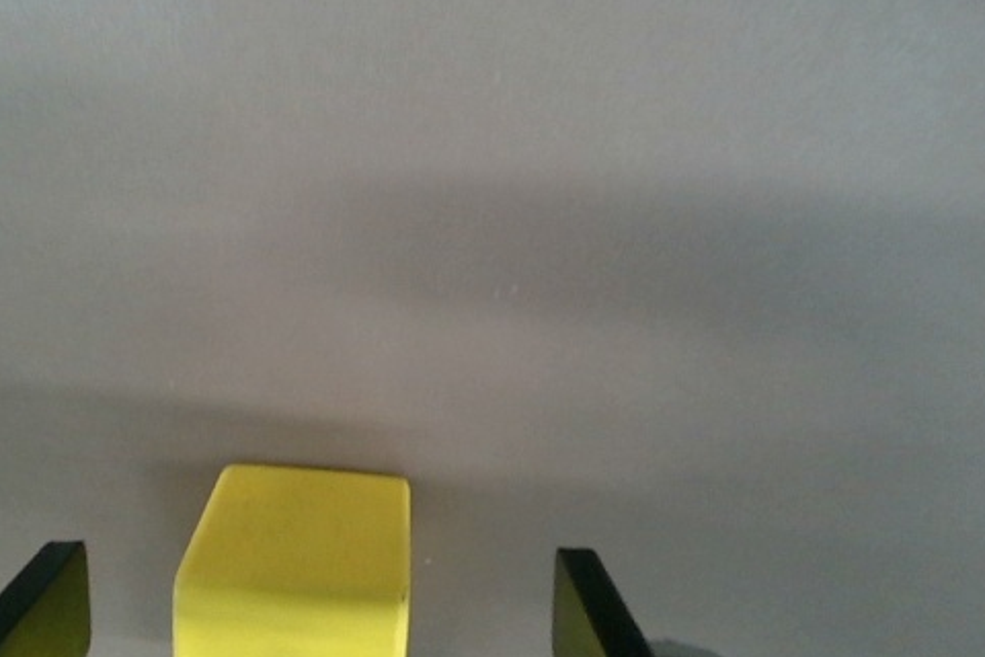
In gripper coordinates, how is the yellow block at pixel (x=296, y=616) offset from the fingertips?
0.6 centimeters left, 0.8 centimeters down, 0.5 centimeters back.

